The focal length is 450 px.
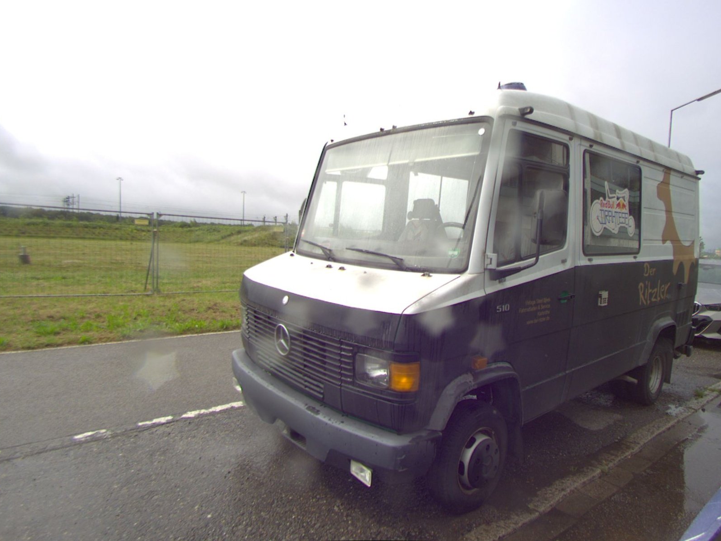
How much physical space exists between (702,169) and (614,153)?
2406 millimetres

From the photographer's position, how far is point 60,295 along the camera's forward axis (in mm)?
10325

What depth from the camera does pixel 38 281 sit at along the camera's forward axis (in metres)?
13.0

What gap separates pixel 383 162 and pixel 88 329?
5406 millimetres

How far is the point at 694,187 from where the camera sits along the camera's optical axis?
4937mm

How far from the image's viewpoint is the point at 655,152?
13.9 ft

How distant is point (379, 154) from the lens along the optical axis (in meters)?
3.46

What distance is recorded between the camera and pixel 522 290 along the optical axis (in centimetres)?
267

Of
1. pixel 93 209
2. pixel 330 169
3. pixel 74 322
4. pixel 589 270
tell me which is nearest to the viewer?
pixel 589 270

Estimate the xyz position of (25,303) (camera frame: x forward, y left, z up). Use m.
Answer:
(8.83, 6.39, -0.60)

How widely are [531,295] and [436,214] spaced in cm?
248

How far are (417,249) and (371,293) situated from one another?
1.90ft

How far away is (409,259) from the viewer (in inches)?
111

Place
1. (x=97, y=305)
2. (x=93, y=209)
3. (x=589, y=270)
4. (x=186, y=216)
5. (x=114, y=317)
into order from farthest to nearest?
(x=186, y=216) > (x=93, y=209) > (x=97, y=305) > (x=114, y=317) > (x=589, y=270)

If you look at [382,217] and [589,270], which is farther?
[382,217]

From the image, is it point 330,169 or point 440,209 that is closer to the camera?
point 330,169

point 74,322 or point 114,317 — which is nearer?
point 74,322

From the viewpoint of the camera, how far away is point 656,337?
16.6 feet

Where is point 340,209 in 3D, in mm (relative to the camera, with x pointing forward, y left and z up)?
(4201, 183, 550)

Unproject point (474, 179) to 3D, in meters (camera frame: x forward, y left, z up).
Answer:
(3.90, -1.01, 0.77)

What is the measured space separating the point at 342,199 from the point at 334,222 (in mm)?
222

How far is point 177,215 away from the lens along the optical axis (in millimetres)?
10884

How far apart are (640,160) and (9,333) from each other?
7768 millimetres
